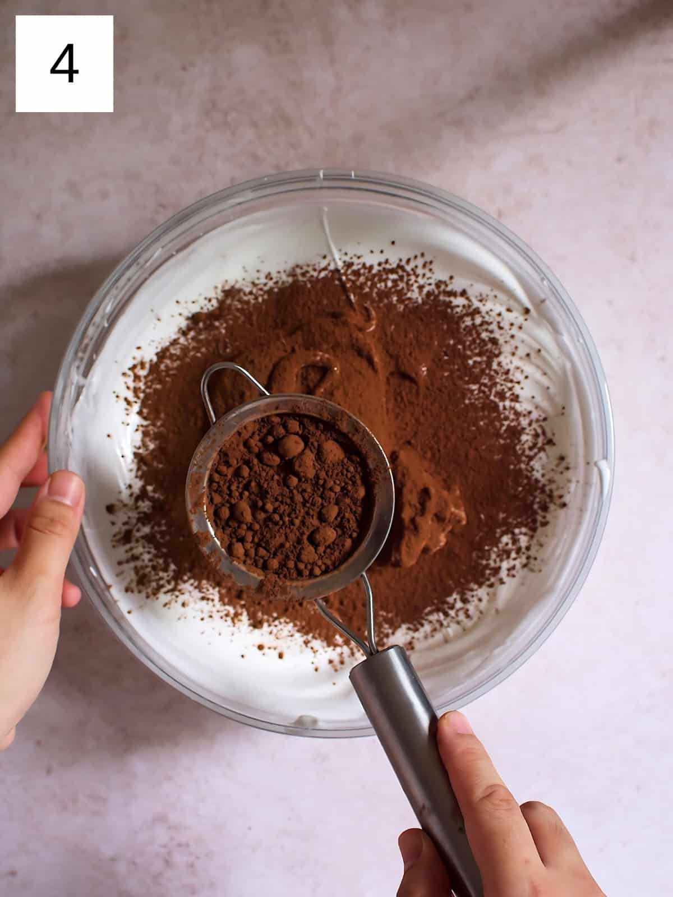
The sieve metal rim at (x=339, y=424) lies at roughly 14.1 in from the camera.
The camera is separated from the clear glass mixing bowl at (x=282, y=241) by 15.4 in.
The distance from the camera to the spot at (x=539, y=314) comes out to 15.4 in.
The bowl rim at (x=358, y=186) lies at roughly 15.4 in from the camera.
